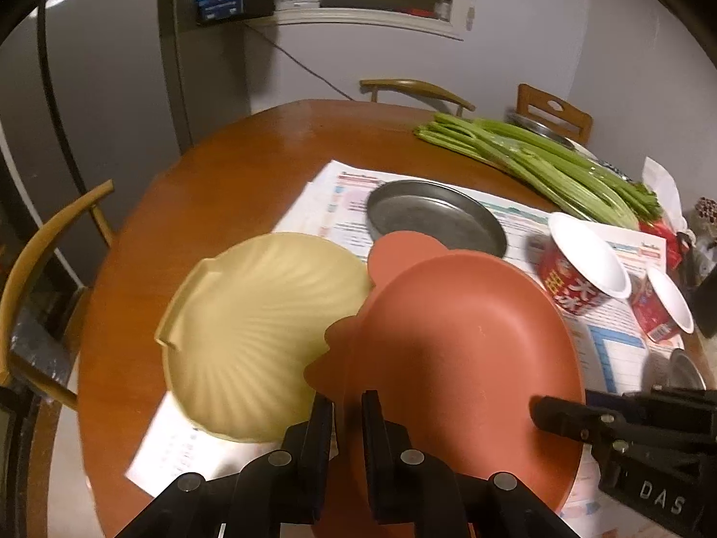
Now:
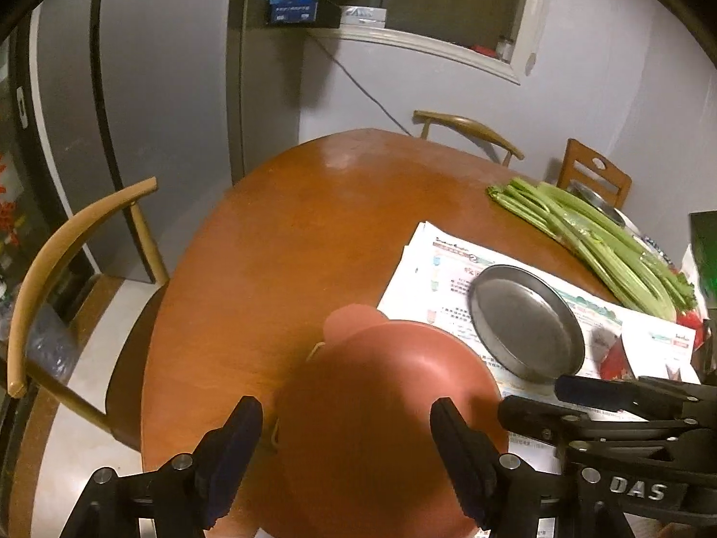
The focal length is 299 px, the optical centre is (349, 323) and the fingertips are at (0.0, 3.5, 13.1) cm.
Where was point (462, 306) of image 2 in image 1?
[360, 221]
